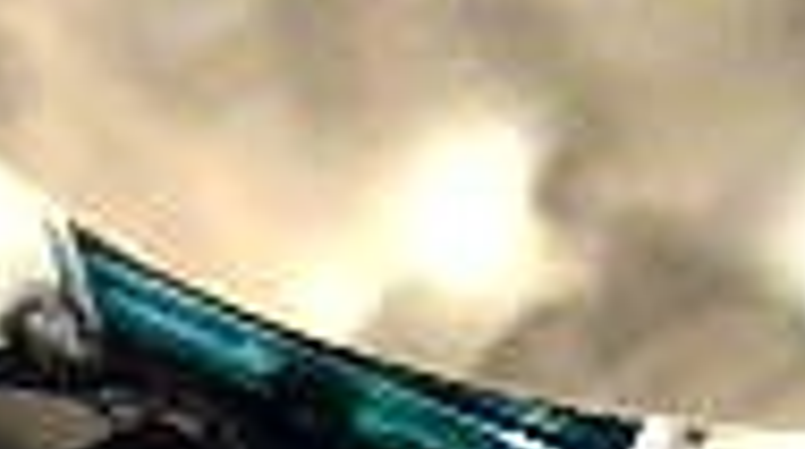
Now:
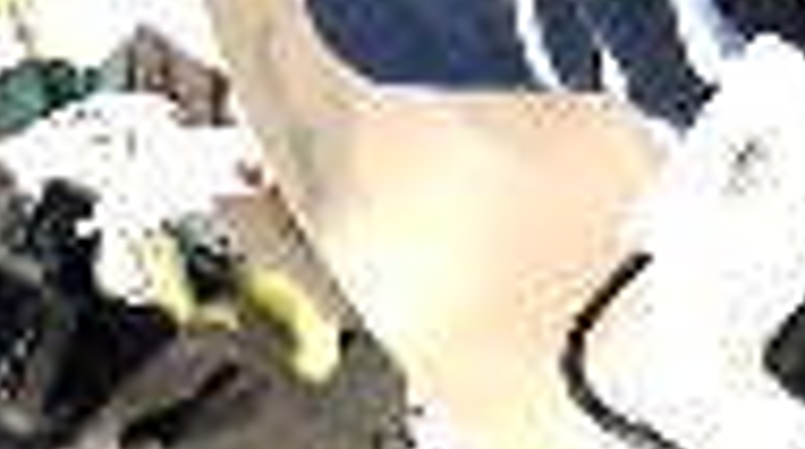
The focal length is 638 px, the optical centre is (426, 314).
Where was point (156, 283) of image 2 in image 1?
out of view
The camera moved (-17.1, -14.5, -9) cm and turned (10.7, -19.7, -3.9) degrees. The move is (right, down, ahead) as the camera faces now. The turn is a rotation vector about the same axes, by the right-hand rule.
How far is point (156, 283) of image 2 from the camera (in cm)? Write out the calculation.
Match in image 1: out of view, so can't triangulate
Depth by eye ~ 146.6 cm
